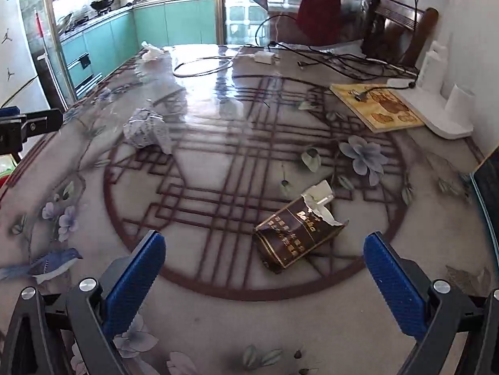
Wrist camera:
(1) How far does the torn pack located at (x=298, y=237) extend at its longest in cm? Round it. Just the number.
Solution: 8
